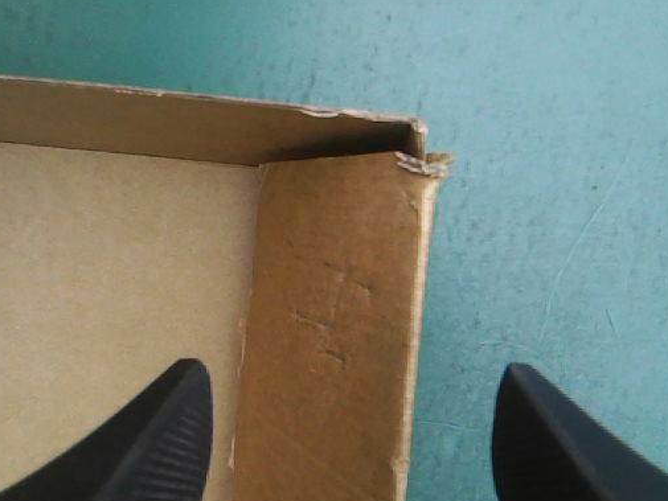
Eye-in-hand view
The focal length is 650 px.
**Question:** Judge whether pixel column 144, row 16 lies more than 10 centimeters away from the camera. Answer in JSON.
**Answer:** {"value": true}

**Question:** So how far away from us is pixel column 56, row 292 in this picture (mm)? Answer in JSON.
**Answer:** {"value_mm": 260}

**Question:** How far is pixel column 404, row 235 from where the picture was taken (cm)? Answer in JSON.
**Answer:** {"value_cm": 16}

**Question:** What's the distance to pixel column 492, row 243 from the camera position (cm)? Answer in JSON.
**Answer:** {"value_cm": 26}

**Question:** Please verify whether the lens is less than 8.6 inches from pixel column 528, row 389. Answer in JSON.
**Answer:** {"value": true}

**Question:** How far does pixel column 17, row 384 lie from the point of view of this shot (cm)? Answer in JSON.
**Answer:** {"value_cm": 26}

